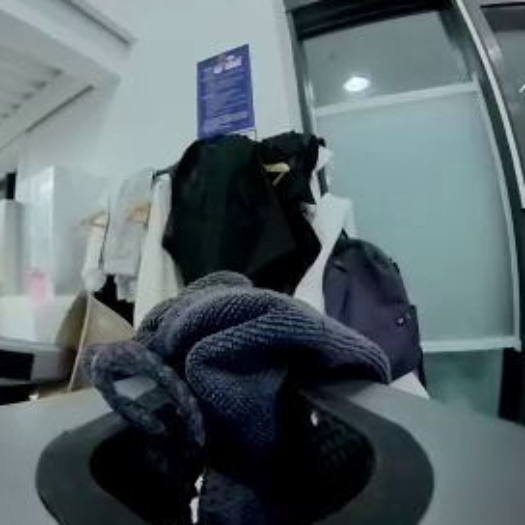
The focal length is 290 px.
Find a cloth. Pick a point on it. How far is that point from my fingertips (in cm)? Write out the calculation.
Where the fingertips would meet: at (221, 361), depth ≈ 10.7 cm
Cloth: at (246, 224), depth ≈ 75.9 cm
Forward = object depth - fingertip depth = 75.9 - 10.7 = 65.2 cm
Right of the fingertips ≈ 2.5 cm
Down from the fingertips ≈ -5.0 cm
Distance = √(forward² + right² + down²) = √(65.2² + 2.5² + (-5.0)²) = 65.4 cm
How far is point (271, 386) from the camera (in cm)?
8.3
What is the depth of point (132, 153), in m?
1.54
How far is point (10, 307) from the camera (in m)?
1.23
